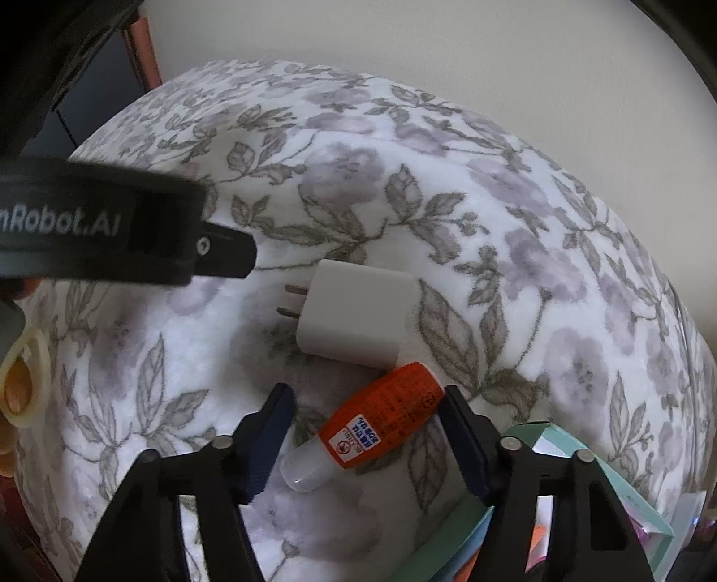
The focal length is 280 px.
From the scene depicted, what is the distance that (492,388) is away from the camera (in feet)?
0.406

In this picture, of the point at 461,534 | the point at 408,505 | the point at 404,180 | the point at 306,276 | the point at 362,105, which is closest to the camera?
the point at 461,534

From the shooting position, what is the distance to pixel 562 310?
0.141 metres

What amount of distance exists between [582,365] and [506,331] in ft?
0.201

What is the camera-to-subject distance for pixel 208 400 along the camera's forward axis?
0.385 feet

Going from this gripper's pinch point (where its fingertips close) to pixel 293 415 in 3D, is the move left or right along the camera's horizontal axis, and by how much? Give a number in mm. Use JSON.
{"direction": "left", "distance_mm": 32}

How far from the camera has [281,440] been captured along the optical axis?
0.314 feet

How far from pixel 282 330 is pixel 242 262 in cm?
4.4

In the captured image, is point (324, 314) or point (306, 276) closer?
point (324, 314)

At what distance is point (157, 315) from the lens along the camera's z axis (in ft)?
0.436

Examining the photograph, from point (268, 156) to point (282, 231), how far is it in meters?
0.090

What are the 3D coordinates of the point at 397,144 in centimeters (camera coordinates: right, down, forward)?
(2.8, -14.0, 19.4)

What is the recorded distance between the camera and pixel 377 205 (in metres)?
0.165

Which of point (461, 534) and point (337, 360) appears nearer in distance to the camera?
point (461, 534)

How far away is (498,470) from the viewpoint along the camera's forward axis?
2.49 inches

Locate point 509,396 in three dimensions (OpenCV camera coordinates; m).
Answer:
(0.074, 0.041, 0.122)

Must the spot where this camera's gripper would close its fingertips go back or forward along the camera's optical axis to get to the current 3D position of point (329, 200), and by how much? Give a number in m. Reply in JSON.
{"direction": "forward", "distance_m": 0.037}

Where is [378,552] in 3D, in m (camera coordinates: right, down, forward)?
(0.007, 0.110, 0.092)

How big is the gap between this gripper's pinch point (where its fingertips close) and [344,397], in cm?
1.2

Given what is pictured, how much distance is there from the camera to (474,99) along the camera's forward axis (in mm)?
224

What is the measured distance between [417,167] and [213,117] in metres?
0.257

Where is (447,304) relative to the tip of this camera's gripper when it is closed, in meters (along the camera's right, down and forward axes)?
(0.043, -0.042, 0.011)

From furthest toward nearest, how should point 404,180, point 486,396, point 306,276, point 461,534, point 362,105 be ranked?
point 362,105 → point 404,180 → point 306,276 → point 486,396 → point 461,534

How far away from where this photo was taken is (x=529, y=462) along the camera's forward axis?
60 millimetres

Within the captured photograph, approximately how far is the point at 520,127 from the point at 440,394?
0.298 metres

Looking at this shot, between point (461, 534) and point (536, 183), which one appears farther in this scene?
point (536, 183)

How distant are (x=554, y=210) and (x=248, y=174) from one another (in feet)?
0.808
